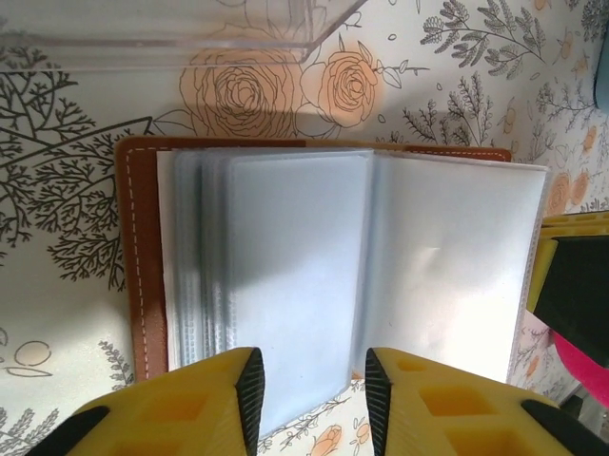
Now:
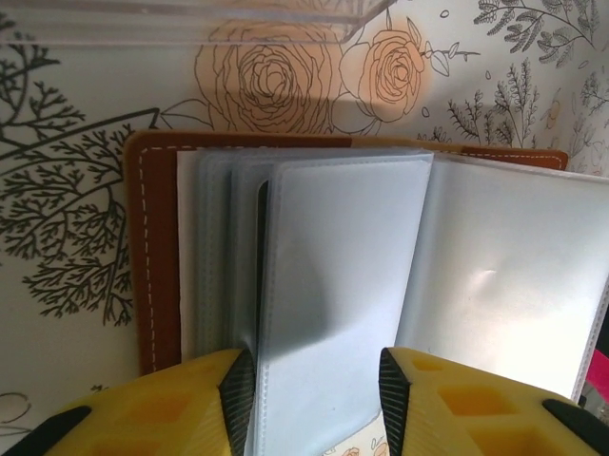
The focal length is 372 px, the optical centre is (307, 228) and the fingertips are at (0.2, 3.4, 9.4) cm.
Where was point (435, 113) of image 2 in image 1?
[391, 119]
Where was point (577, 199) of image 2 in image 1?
[498, 185]
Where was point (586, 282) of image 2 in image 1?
[514, 252]
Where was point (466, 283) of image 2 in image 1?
[417, 261]
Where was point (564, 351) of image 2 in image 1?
[501, 317]
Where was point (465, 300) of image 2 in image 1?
[415, 276]
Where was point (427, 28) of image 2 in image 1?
[377, 49]
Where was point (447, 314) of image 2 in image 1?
[401, 290]
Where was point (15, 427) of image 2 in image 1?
[39, 370]
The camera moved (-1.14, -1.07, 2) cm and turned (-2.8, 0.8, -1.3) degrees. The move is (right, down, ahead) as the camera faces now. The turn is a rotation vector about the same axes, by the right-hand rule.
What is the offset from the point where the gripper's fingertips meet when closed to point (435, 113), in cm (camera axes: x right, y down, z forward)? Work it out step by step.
In image 1: (391, 119)
Lens distortion: small
Corrected for the turn = (391, 119) rotated by (2.8, -0.8, 1.3) degrees = (390, 101)
Disparity in x = 390 - 435 = -45 px
Pixels from centre = 390 - 307 = 83 px
Depth = (focal length * move right - pixels from centre * move ahead) / disparity = (372 * (-1.14) - 83 * 2) / (-45) = (-424.08 - 166) / (-45) = -590.08 / (-45) = 13.1 cm
Right of the camera = (x - centre x) * depth / focal length = (435 - 307) * 13.1 / 372 = 4.5 cm
Down from the camera = (y - centre y) * depth / focal length = (113 - 228) * 13.1 / 372 = -4.0 cm
From the fingertips = (right, down, depth) - fingertips = (4.5, -4.0, 13.1) - (0.2, 3.4, 9.4) = (4.3, -7.4, 3.7) cm
Would the fingertips close on that exact spot? no
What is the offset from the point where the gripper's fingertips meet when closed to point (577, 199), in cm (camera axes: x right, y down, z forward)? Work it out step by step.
In image 1: (498, 185)
Lens distortion: small
Corrected for the turn = (498, 185) rotated by (2.8, -0.8, 1.3) degrees = (494, 171)
Disparity in x = 494 - 577 = -83 px
Pixels from centre = 494 - 307 = 187 px
Depth = (focal length * move right - pixels from centre * move ahead) / disparity = (372 * (-1.14) - 187 * 2) / (-83) = (-424.08 - 374) / (-83) = -798.08 / (-83) = 9.6 cm
Right of the camera = (x - centre x) * depth / focal length = (577 - 307) * 9.6 / 372 = 7.0 cm
Down from the camera = (y - centre y) * depth / focal length = (199 - 228) * 9.6 / 372 = -0.7 cm
From the fingertips = (right, down, depth) - fingertips = (7.0, -0.7, 9.6) - (0.2, 3.4, 9.4) = (6.8, -4.1, 0.2) cm
Would the fingertips close on that exact spot? no
